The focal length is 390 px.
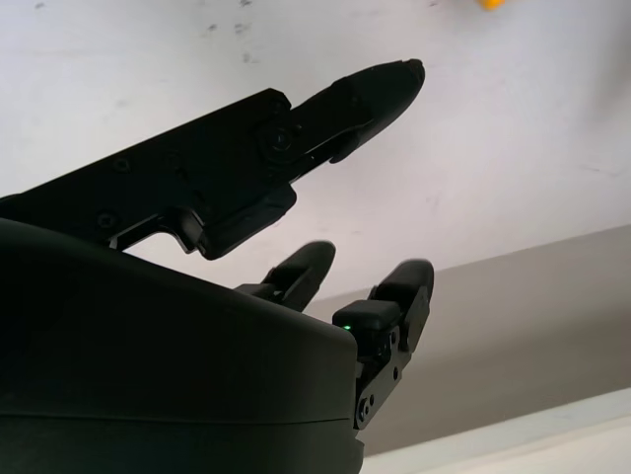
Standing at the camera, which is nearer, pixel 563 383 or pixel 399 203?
pixel 399 203

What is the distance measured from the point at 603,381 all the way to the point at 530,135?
0.695 meters

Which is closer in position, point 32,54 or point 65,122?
point 32,54

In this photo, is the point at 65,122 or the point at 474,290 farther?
the point at 474,290

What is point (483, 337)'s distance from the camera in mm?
922

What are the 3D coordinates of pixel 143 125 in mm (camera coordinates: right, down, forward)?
(-156, -97, 334)

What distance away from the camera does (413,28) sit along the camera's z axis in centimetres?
31.4

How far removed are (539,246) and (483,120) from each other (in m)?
0.403

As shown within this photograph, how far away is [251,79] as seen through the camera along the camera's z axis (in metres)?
0.321

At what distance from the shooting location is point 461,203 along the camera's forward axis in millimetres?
548

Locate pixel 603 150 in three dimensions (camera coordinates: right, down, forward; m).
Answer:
(0.376, -0.117, 0.515)

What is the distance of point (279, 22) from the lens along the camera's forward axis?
0.288m

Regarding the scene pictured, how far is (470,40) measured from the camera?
0.335 m

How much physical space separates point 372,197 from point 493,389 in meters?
0.636

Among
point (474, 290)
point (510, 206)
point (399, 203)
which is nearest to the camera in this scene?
point (399, 203)

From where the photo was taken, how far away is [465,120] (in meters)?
0.415

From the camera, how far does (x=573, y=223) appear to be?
0.678 m

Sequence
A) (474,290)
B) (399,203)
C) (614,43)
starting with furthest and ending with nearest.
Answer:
(474,290) → (399,203) → (614,43)

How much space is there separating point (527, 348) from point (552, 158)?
1.860 ft

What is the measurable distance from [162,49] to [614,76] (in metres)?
0.446

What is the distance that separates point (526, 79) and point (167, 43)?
335 millimetres

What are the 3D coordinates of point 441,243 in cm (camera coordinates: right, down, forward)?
(19.1, 0.9, 63.2)

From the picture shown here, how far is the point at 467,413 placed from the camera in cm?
85.5
